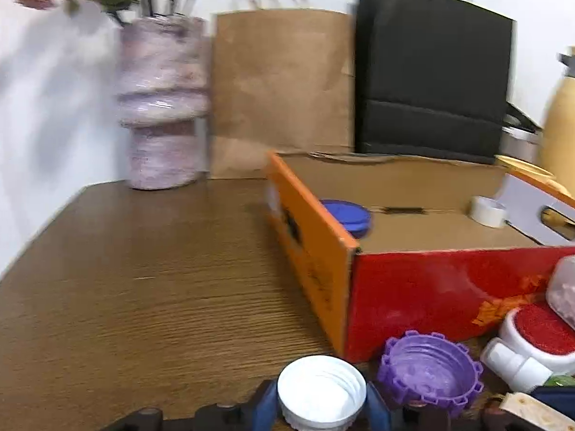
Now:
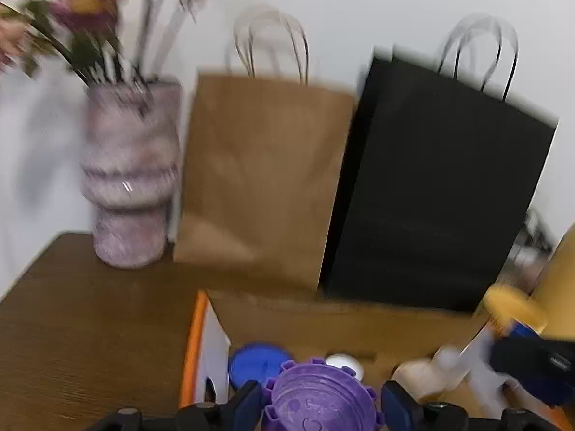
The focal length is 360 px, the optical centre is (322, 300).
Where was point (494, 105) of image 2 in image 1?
[462, 5]
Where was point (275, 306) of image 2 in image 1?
[334, 160]
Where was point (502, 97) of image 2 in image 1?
[467, 3]
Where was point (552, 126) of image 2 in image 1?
[511, 22]
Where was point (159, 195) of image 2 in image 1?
[197, 111]
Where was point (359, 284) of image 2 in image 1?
hidden
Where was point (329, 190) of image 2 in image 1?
[345, 91]
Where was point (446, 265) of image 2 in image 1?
[456, 143]
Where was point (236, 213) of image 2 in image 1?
[266, 122]
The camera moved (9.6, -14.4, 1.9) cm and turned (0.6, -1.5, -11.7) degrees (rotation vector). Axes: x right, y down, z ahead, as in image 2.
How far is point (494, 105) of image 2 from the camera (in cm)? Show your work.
Match in image 1: (462, 5)
Lens distortion: too large to triangulate
Depth: about 35.4 cm
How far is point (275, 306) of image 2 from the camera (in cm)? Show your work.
Match in image 1: (334, 160)
Lens distortion: too large to triangulate
Depth: about 34.3 cm
